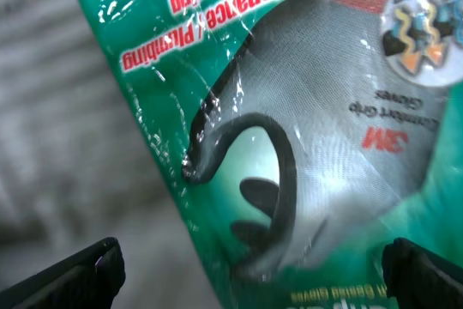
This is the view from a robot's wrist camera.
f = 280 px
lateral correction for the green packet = 0.025 metres right
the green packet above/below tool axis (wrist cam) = 0.045 metres up
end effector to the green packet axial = 0.017 metres
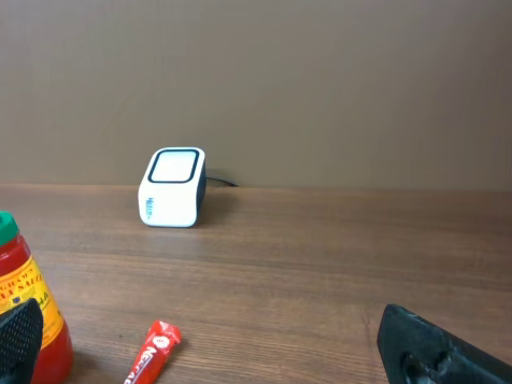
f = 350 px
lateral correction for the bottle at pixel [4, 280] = 0.145 metres left
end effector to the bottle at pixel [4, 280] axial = 0.122 metres
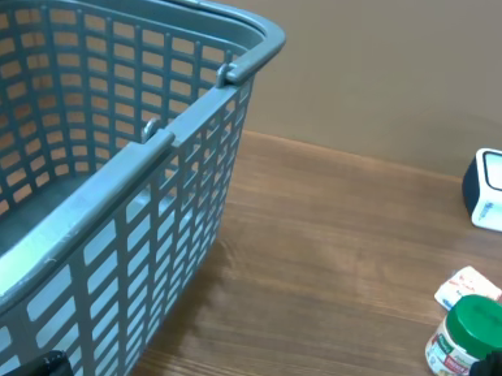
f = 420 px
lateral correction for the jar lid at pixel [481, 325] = 0.201 metres right
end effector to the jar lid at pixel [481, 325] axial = 0.260 metres
